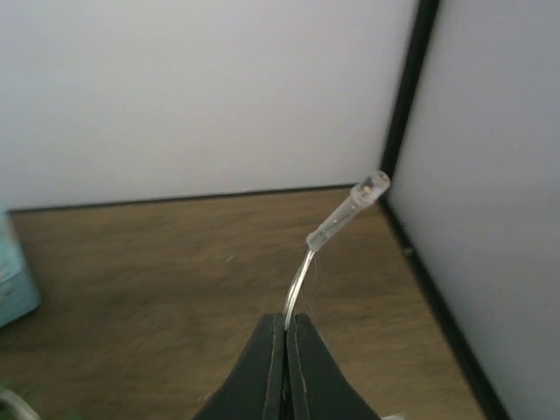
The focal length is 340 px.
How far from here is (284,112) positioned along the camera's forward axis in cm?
65.2

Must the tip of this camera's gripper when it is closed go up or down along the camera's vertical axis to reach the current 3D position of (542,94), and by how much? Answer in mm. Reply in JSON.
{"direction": "up", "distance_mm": 159}

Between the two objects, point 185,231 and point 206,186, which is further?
point 206,186

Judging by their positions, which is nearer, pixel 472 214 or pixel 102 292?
pixel 472 214

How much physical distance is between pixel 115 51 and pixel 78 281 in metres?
0.379

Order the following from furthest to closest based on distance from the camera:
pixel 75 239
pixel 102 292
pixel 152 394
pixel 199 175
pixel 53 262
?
pixel 199 175 → pixel 75 239 → pixel 53 262 → pixel 102 292 → pixel 152 394

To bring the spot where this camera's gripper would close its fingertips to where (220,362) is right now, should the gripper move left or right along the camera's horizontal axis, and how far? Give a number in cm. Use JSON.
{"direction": "left", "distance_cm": 7.9}

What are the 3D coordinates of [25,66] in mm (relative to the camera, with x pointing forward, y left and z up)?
(544, 407, 232)

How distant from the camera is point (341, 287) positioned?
1.778ft

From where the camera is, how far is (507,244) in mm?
433

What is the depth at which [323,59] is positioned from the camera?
595mm

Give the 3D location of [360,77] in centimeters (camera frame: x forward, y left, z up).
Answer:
(62.4, -15.2, 24.3)

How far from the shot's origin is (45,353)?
18.22 inches

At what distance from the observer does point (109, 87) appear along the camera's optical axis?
581mm

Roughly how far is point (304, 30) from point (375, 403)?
1.830ft

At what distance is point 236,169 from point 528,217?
1.682 ft

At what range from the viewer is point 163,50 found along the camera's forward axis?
1.817 ft

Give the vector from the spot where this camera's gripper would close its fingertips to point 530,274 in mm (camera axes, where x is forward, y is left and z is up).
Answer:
(304, -297, -42)

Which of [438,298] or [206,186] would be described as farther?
[206,186]

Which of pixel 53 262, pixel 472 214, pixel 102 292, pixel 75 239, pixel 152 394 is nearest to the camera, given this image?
pixel 152 394

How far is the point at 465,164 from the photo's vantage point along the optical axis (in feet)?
1.646

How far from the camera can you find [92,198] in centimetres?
72.8

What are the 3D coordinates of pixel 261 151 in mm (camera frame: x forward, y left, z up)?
(703, 35, 120)

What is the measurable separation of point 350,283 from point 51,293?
1.562 feet

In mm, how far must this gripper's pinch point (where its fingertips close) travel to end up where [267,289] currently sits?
456

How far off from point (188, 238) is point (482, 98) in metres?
0.513

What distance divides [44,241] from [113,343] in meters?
0.283
